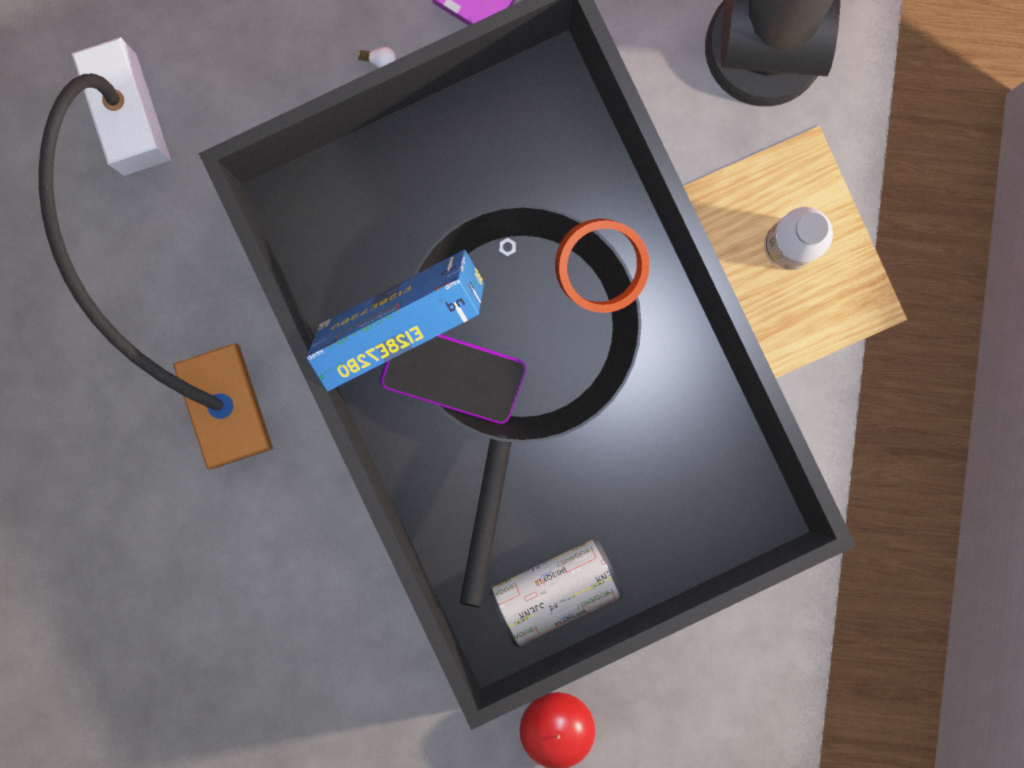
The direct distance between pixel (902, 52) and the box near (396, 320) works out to one hundred twenty-eight centimetres.
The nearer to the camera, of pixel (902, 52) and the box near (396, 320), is the box near (396, 320).
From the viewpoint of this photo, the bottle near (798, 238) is one hundred eighty-six centimetres away.
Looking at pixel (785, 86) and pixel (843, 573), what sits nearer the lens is pixel (785, 86).
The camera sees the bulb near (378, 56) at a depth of one hundred ninety-nine centimetres.
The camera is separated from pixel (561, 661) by one hundred eighty-nine centimetres.
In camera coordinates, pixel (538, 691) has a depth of one hundred eighty-two centimetres.
